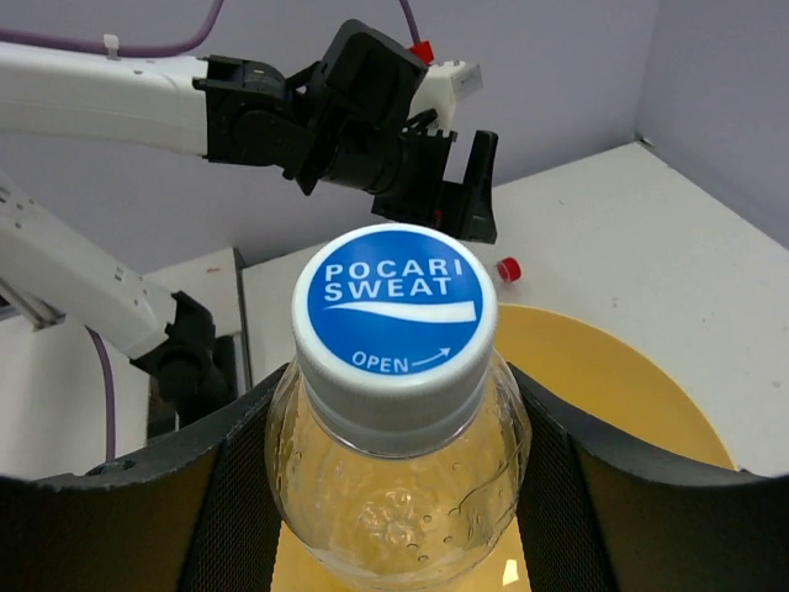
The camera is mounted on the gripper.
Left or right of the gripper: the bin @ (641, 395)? right
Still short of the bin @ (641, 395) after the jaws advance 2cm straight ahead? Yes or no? yes
